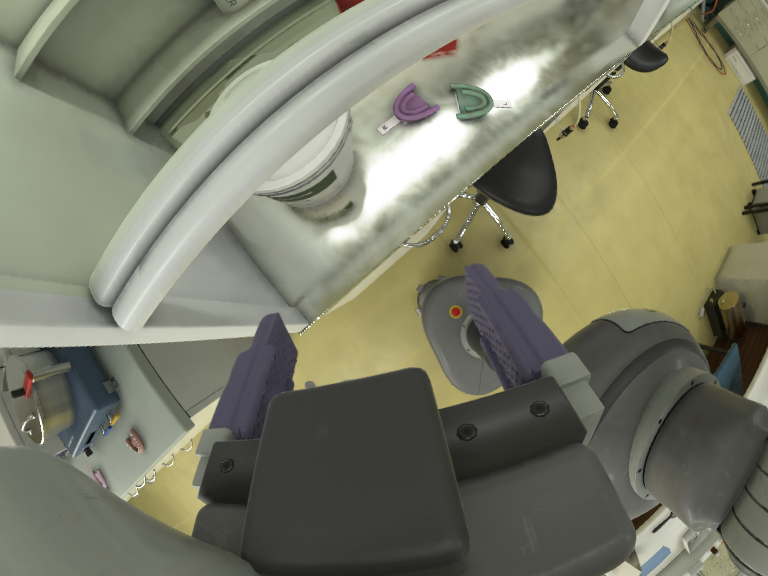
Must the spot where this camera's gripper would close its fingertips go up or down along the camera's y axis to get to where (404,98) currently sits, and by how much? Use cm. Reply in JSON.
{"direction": "up", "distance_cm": 34.9}

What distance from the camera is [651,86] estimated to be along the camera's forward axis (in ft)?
4.089

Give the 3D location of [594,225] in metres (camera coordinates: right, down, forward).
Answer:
(1.073, -0.319, 1.322)

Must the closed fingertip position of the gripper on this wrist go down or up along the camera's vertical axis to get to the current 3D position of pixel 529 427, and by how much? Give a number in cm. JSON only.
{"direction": "down", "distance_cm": 1.8}

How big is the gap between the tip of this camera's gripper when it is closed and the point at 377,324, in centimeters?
123.9

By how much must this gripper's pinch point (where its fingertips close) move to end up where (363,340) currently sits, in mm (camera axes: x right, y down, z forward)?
(-88, 224, 1235)

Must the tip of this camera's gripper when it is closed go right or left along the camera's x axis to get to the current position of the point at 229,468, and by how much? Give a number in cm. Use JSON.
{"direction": "left", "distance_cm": 3.5}

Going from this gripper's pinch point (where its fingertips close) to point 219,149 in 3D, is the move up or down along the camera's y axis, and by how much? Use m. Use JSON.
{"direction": "up", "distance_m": 0.088}

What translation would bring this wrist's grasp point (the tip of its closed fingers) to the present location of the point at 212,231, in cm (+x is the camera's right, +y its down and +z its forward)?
(-9.5, -4.5, 0.2)

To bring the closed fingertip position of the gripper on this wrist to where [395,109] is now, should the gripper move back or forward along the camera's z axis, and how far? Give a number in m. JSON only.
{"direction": "forward", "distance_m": 0.329}

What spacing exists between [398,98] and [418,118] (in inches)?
2.11

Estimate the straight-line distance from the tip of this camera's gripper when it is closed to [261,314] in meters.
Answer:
0.280

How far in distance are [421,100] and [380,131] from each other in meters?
0.097

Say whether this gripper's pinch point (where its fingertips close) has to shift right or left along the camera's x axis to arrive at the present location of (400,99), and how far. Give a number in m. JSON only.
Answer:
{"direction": "right", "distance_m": 0.034}

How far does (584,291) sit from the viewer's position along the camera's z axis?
1340 millimetres

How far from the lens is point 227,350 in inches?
34.91

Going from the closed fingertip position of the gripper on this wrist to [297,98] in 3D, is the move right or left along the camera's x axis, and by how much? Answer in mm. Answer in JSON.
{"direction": "left", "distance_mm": 43}

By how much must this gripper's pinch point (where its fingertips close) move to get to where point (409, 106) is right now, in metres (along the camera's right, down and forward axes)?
(0.050, -0.336, 0.334)

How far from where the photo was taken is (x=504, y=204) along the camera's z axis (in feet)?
2.598

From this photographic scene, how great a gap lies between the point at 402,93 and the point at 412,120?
5.8cm
